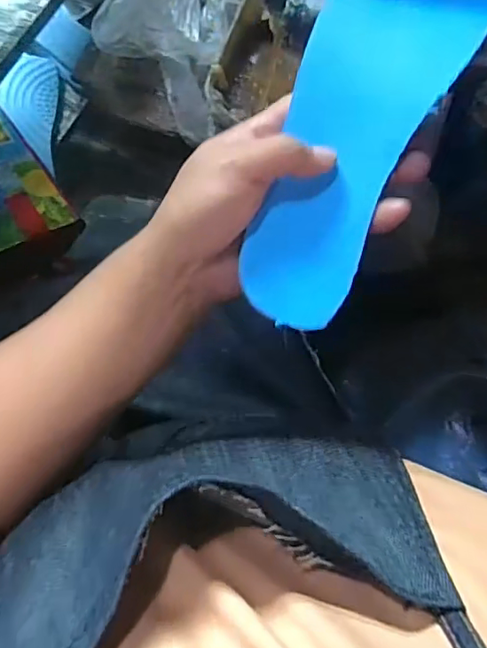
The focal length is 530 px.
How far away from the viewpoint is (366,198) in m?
0.288

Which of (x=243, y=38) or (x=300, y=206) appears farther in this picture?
(x=243, y=38)

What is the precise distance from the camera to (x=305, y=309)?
0.290 m

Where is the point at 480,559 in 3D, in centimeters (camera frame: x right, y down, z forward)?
(9.2, 8.9, 24.3)

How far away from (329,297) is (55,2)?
47.8cm

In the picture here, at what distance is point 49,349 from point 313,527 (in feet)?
0.572

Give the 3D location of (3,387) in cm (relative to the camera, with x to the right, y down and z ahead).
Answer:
(-14.1, 3.5, 31.5)

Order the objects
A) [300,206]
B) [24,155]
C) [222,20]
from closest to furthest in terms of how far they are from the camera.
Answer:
[300,206] < [222,20] < [24,155]

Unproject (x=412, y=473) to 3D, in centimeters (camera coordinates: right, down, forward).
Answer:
(8.4, 7.1, 29.9)

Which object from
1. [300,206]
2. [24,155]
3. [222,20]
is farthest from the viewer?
[24,155]

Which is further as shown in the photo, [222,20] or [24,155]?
[24,155]

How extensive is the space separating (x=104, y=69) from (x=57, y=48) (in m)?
0.263

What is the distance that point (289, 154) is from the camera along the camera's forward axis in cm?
26.8

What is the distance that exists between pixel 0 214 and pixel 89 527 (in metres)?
0.439

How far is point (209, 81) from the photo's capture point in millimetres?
438

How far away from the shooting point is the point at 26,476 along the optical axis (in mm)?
301

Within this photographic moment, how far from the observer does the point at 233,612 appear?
0.745 feet

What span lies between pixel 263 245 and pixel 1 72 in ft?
1.387

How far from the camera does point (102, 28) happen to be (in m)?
0.455

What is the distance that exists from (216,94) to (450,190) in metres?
0.491

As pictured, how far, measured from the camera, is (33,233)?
1.922 ft

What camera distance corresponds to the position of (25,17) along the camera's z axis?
51.0cm
